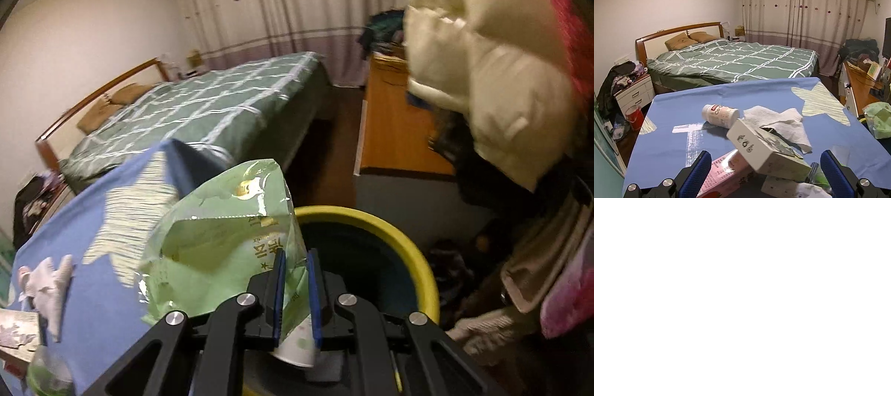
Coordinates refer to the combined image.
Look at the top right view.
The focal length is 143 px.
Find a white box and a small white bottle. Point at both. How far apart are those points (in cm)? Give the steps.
White box: pixel (765, 154), depth: about 14.5 cm
Small white bottle: pixel (720, 116), depth: about 28.8 cm
Offset across the image: about 10.0 cm
Depth offset = 28.8 - 14.5 = 14.3 cm
Total distance = sqrt(offset across the image^2 + depth offset^2) = sqrt(10.0^2 + 14.3^2) = 17.4 cm
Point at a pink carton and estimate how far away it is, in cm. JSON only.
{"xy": [721, 179], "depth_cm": 16.2}
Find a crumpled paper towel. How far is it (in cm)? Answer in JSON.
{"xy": [782, 124], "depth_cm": 29.1}
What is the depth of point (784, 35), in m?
2.737
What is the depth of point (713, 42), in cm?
207.7
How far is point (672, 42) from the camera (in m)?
1.655
